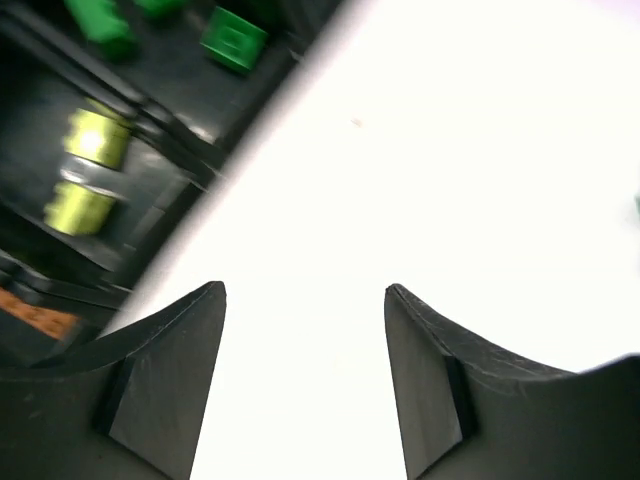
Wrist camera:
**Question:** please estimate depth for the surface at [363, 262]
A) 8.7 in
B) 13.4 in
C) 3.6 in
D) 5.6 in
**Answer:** B) 13.4 in

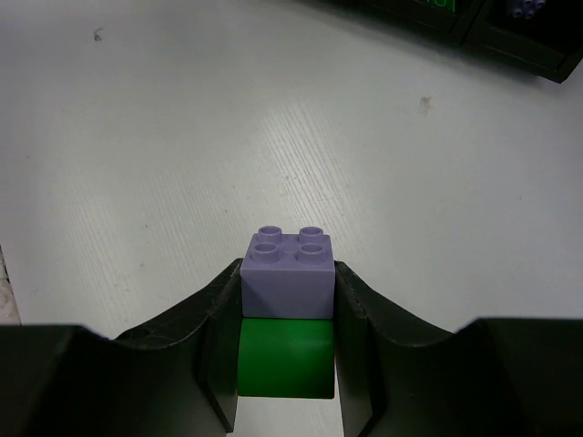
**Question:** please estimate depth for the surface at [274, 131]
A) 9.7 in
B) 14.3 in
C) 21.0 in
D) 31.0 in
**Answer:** B) 14.3 in

